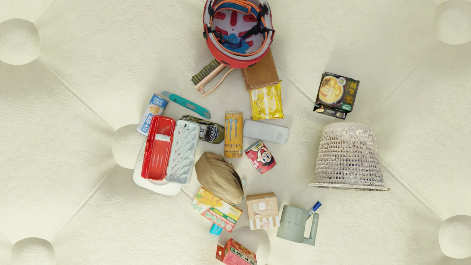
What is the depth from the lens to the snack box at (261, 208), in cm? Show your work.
Edges: (260, 193), (265, 228)
Physical size parallel to the image plane ≈ 11.1 cm
Size in pixels = √((265 - 260)² + (228 - 193)²) = 35 px
Focal length ≈ 340 px
Depth = focal length · physical size / size in pixels = 340 · 11.1 / 35 = 107.8 cm
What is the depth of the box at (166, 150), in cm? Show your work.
Edges: (172, 118), (160, 180)
Physical size parallel to the image plane ≈ 19.7 cm
Size in pixels = √((172 - 160)² + (180 - 118)²) = 63 px
Depth = focal length · physical size / size in pixels = 340 · 19.7 / 63 = 106.3 cm
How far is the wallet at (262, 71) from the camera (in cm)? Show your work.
Edges: (269, 48), (278, 82)
Physical size parallel to the image plane ≈ 11.3 cm
Size in pixels = √((278 - 269)² + (82 - 48)²) = 35 px
Depth = focal length · physical size / size in pixels = 340 · 11.3 / 35 = 109.8 cm
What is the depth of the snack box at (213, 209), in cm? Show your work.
Edges: (194, 198), (236, 223)
Physical size parallel to the image plane ≈ 15.5 cm
Size in pixels = √((236 - 194)² + (223 - 198)²) = 49 px
Depth = focal length · physical size / size in pixels = 340 · 15.5 / 49 = 107.6 cm
